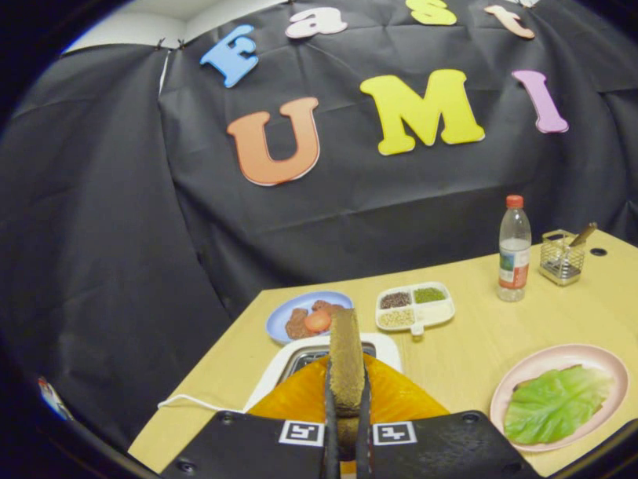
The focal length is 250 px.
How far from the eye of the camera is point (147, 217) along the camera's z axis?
72.2 cm

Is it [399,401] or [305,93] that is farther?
[305,93]

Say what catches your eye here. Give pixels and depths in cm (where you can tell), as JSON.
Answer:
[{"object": "leafy greens", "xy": [554, 404]}, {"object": "white toaster", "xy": [287, 358]}, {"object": "pink plate", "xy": [602, 360]}, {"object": "wire basket", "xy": [562, 258]}, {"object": "white cord", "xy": [209, 406]}, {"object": "blue plate", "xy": [287, 308], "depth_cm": 61.2}]

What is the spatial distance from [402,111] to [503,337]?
30.14 inches

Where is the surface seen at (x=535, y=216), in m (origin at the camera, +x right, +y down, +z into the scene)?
(0.769, -0.102, 0.657)

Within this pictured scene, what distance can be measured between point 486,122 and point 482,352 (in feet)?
2.60

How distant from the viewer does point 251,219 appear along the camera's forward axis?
2.882 feet

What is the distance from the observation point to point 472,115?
0.62 m

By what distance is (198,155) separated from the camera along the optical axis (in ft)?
2.70

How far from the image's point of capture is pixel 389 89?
661 mm

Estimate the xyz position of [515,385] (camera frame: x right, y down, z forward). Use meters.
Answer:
(0.239, 0.219, 0.190)

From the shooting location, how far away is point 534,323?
29.9 centimetres

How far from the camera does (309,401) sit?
84 mm

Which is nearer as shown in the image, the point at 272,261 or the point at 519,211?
the point at 519,211

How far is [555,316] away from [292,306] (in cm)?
59.5

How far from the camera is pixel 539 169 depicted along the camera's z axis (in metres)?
0.60

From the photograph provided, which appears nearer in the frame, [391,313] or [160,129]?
[391,313]

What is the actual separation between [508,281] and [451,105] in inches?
25.90
